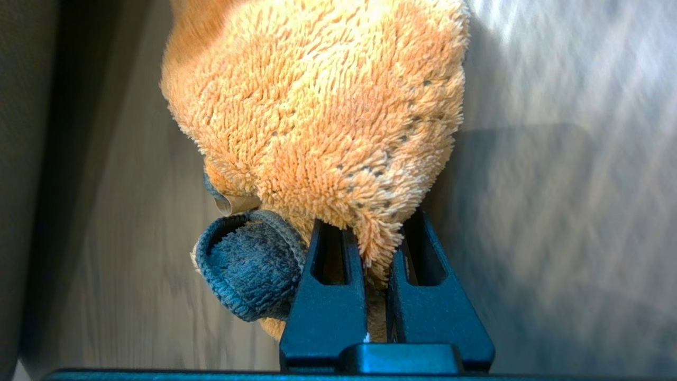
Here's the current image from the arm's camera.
From the camera, how far is pixel (x=496, y=128) in centimetres? No need to be exact.
13
From where this photo was taken, how far away is pixel (x=490, y=121) in centimetres? No need to be exact.
13
In this picture, how far from the camera is pixel (x=478, y=137) in centimetres? No need to be exact.
13
